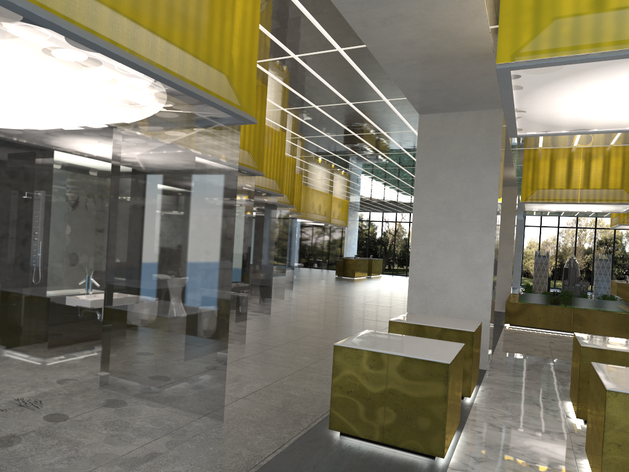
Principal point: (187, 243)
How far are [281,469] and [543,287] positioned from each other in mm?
17906

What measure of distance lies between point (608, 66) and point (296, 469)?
488cm

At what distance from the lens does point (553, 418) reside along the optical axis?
25.5 ft

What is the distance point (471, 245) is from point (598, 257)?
36.9 feet

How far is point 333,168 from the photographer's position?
943 inches

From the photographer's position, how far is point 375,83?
1127 cm

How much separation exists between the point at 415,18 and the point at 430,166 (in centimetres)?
532

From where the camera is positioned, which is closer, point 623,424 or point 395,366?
point 623,424

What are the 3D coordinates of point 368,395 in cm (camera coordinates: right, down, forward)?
(213, 178, 617)

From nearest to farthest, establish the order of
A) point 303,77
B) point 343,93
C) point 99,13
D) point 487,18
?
point 99,13 < point 487,18 < point 303,77 < point 343,93

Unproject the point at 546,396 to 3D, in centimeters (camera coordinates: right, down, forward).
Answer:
(616, 261, 899)

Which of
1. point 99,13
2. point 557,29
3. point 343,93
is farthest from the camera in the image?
point 343,93

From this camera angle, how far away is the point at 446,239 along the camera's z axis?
442 inches

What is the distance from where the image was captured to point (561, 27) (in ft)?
15.5

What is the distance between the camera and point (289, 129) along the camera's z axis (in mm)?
16311

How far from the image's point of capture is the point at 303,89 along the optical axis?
1203 cm

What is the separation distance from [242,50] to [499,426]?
20.1 ft

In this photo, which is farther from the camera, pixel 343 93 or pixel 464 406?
pixel 343 93

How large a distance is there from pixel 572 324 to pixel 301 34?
14.2 meters

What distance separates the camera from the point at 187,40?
5402mm

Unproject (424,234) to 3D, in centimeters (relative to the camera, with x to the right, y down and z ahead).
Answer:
(520, -21, 1147)

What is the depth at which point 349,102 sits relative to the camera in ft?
43.0

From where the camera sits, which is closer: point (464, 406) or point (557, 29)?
point (557, 29)
